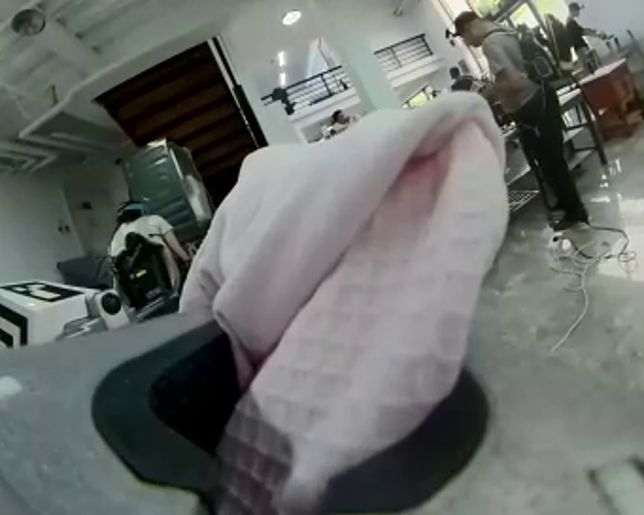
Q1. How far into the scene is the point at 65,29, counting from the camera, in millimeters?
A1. 1099 mm

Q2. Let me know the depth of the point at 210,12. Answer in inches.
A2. 60.8 in

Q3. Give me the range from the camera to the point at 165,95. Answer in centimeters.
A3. 231.2 cm

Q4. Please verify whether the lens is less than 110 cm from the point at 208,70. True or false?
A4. false

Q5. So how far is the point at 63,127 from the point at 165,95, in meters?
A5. 1.122 m

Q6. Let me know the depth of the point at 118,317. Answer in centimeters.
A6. 19.6 cm

